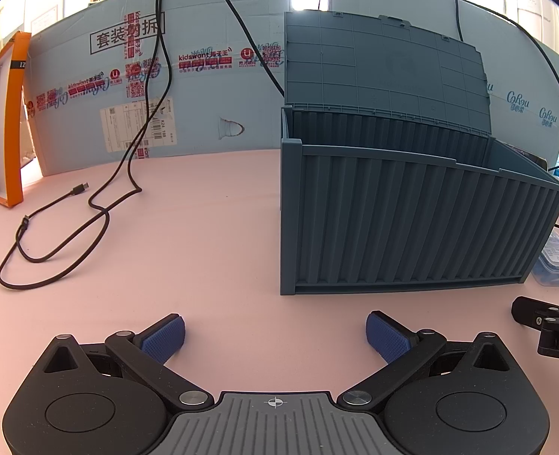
The surface at (413, 406) appears at a camera distance of 5 centimetres.
The vector from the surface at (177, 177) to the surface at (65, 136) has a length of 26 centimetres.
Between the surface at (177, 177) and the surface at (369, 38), the object deeper in the scene is the surface at (177, 177).
Measured from the camera, the surface at (421, 340) is 9 centimetres away.
